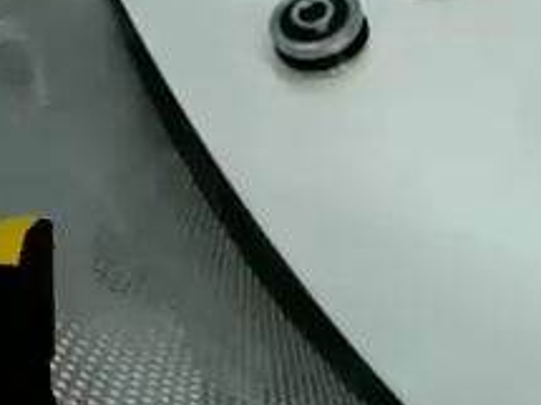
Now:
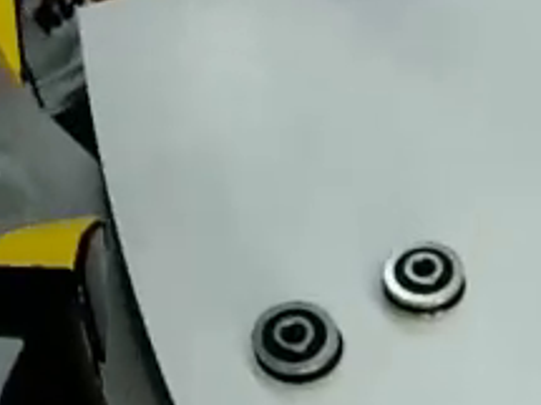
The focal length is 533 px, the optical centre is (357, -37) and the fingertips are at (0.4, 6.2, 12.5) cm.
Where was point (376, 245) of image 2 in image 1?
out of view
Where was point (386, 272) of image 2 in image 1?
out of view
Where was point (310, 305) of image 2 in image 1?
out of view
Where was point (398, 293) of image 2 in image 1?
out of view
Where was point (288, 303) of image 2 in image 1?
out of view
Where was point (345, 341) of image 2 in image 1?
[368, 17]
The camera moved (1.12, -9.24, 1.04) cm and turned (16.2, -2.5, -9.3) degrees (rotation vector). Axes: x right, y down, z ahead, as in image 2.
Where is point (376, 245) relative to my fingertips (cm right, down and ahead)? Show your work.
In image 1: out of view, so can't triangulate
Estimated depth: about 27.9 cm
Right of the camera: about 1.1 cm
Down from the camera: about 16.4 cm
From the fingertips = (right, down, depth) - fingertips = (1.1, 16.4, 27.9) - (0.4, 6.2, 12.5) = (0.7, 10.2, 15.4) cm
Between the fingers? no
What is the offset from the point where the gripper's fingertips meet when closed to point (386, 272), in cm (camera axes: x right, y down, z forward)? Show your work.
In image 1: out of view, so can't triangulate
Estimated depth: about 24.1 cm
Right of the camera: about 1.5 cm
Down from the camera: about 15.9 cm
From the fingertips = (right, down, depth) - fingertips = (1.5, 15.9, 24.1) - (0.4, 6.2, 12.5) = (1.1, 9.7, 11.6) cm
Between the fingers? no
